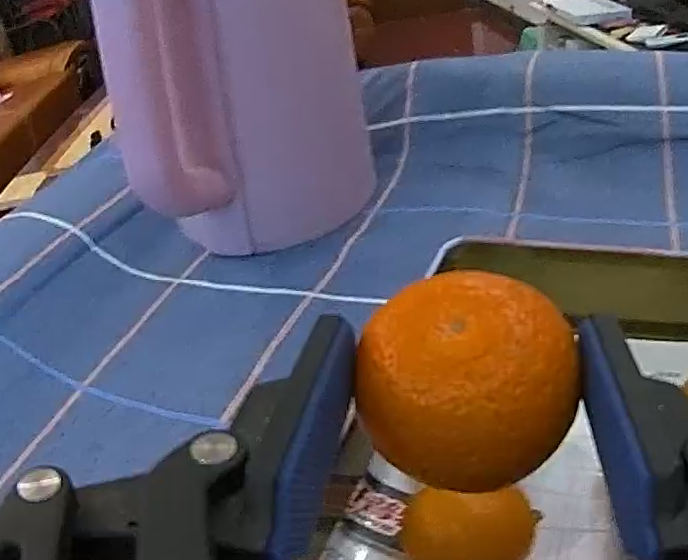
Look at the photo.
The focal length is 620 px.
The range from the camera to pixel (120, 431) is 24.9 cm.
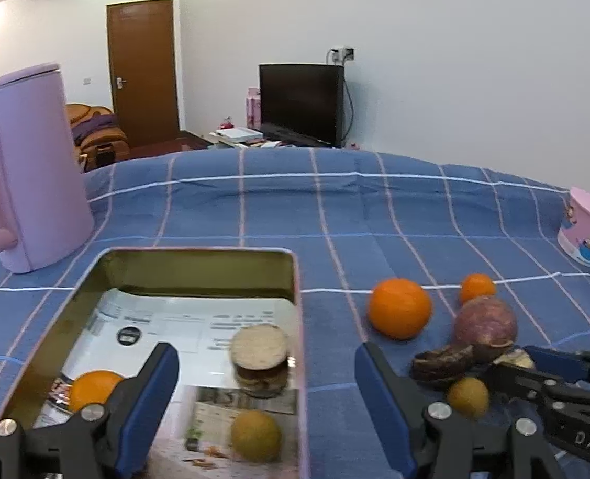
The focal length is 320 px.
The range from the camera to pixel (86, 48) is 275.2 cm.
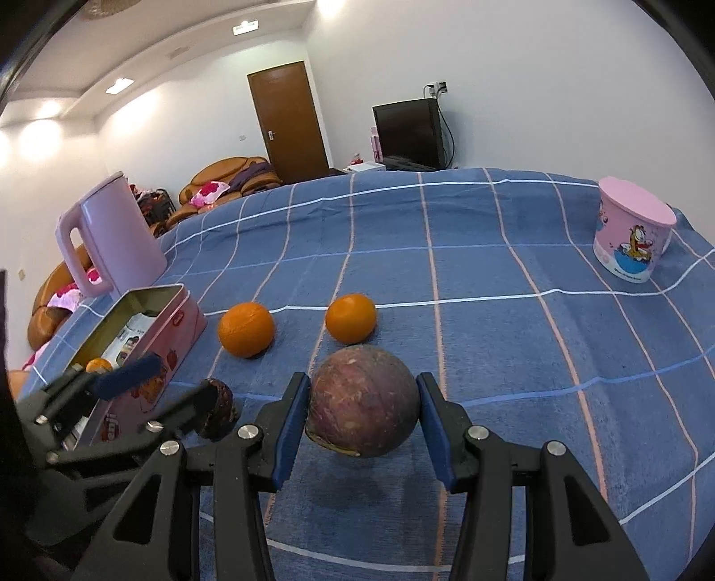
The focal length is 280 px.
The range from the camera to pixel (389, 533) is 9.5 cm.
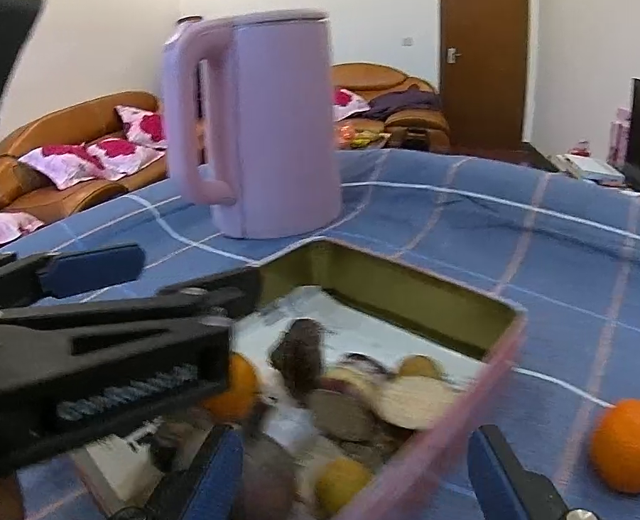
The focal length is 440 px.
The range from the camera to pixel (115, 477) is 17.2 cm.
